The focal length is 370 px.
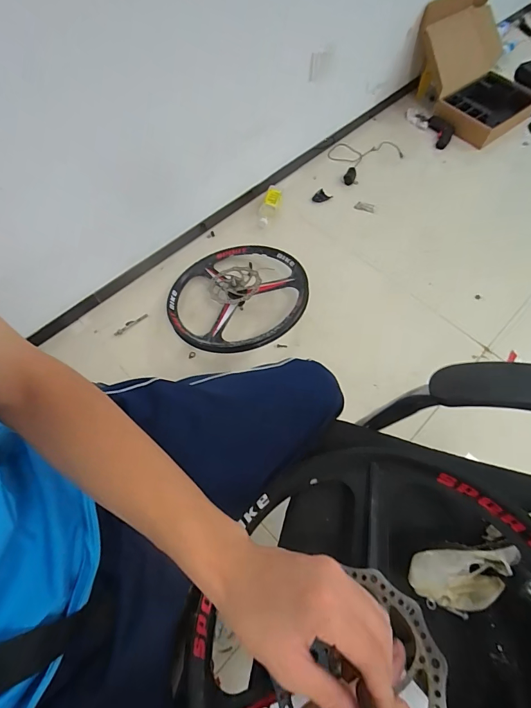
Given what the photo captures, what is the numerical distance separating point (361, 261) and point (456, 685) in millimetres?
1119

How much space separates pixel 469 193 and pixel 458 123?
0.312 meters

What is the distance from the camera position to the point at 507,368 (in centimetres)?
35.5

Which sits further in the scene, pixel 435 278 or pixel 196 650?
pixel 435 278

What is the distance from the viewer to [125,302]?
3.831 feet

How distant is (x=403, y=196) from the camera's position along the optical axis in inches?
55.99

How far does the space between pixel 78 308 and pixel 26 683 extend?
97.9 centimetres

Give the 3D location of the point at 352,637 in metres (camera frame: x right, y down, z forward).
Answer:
(0.052, 0.170, 0.225)

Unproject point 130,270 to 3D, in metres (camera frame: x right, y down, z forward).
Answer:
(-0.429, -0.264, 1.188)

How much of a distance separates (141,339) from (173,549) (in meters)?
0.905

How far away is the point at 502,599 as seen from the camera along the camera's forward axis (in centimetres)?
43.9

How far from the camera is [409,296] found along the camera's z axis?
1.227 metres

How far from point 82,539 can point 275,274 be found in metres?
0.962

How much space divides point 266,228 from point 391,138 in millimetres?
745

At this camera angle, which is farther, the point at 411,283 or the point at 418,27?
the point at 418,27

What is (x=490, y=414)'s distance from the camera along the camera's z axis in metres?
1.054

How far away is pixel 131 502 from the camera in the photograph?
11.64 inches

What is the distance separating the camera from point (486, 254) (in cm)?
124.6

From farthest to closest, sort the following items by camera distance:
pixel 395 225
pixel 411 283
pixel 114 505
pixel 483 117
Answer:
pixel 483 117, pixel 395 225, pixel 411 283, pixel 114 505

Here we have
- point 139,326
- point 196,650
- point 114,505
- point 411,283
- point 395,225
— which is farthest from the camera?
point 395,225

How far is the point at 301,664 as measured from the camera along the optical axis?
24.6 centimetres

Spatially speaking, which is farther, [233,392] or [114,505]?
[233,392]

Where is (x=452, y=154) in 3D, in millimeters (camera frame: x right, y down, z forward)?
(763, -815, 1529)
